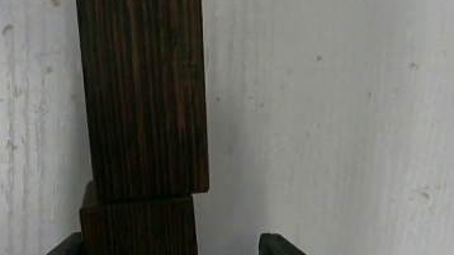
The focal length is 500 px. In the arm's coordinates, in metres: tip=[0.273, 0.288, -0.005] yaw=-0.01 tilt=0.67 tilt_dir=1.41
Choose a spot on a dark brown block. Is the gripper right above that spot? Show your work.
Dark brown block: at (140, 20)
Spot straight below the gripper: (178, 231)
Error right in the image ≈ -0.011 m
Error up in the image ≈ 0.059 m
Image right, in the arm's axes = (cos(yaw), sin(yaw)) = (cos(-0.01), sin(-0.01)) = (1.000, -0.010)
Image up, in the arm's axes = (-sin(yaw), cos(yaw)) = (0.010, 1.000)
Move = error right × image right + error up × image up = -0.011 × (1.000, -0.010) + 0.059 × (0.010, 1.000) = (-0.010, 0.059) m
Target = tip + move = (0.273, 0.288) + (-0.010, 0.059) = (0.263, 0.347) m
Distance to move = √((-0.010)² + 0.059²) = 0.060 m
Lined up (within 0.02 m)? 0.060 ≥ 0.02, so no
